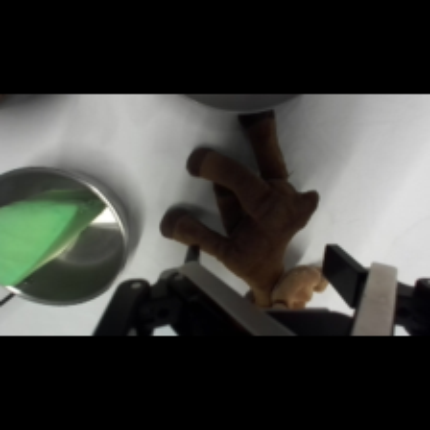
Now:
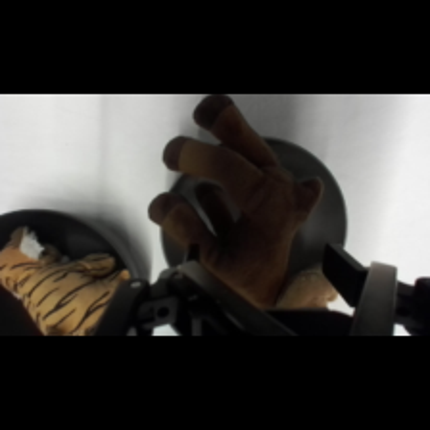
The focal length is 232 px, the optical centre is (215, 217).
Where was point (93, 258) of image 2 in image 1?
out of view
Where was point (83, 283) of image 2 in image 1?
out of view
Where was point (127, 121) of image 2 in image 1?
out of view
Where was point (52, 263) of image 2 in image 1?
out of view
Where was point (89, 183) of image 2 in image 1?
out of view
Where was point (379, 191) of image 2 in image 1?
out of view
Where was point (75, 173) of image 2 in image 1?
out of view
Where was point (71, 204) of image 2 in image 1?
out of view
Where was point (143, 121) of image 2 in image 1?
out of view
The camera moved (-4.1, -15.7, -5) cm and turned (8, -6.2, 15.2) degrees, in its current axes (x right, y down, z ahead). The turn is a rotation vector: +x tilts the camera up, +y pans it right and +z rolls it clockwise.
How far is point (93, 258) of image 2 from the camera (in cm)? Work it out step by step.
In image 1: out of view, so can't triangulate
Estimated depth ≈ 25.5 cm
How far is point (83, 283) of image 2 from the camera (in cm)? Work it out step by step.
In image 1: out of view, so can't triangulate
Estimated depth ≈ 22.1 cm
